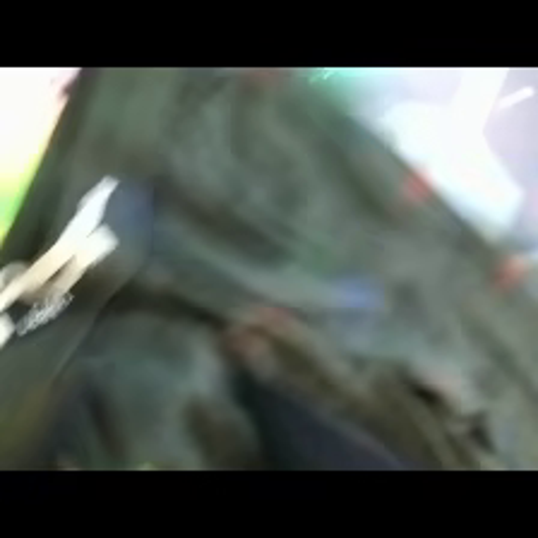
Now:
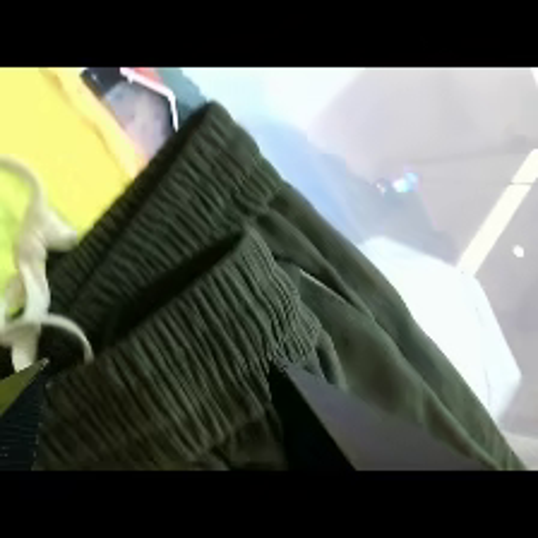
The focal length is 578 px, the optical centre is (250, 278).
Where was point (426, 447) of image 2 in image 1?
on the gripper
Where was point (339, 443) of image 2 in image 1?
on the gripper
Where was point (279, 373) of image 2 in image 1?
on the gripper
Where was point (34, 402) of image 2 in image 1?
on the gripper
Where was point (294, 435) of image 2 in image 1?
on the gripper
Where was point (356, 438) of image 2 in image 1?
on the gripper
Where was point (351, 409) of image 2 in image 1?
on the gripper
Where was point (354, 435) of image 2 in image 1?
on the gripper
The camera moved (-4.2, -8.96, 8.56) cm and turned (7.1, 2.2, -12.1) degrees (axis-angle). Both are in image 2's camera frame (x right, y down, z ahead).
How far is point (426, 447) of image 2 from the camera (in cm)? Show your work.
Same point in image 1: it moves with the camera, so can't triangulate
Estimated depth ≈ 11.1 cm
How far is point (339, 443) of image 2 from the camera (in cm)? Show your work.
Same point in image 1: it moves with the camera, so can't triangulate
Estimated depth ≈ 11.8 cm
